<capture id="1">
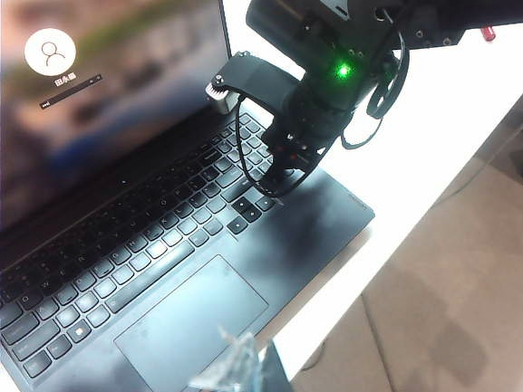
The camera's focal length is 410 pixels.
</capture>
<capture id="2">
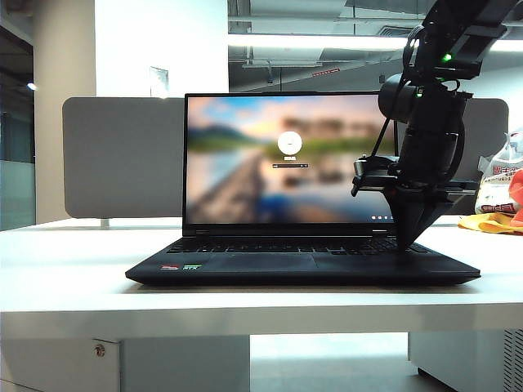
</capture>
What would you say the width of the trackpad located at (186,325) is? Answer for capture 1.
7.3 centimeters.
